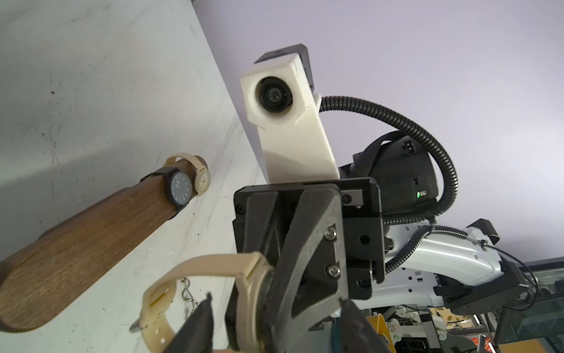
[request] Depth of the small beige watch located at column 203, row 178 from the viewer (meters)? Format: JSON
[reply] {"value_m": 0.345}
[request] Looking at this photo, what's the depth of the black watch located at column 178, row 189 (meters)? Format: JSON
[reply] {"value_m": 0.300}
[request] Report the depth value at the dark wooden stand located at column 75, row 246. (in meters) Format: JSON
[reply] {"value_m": 0.194}
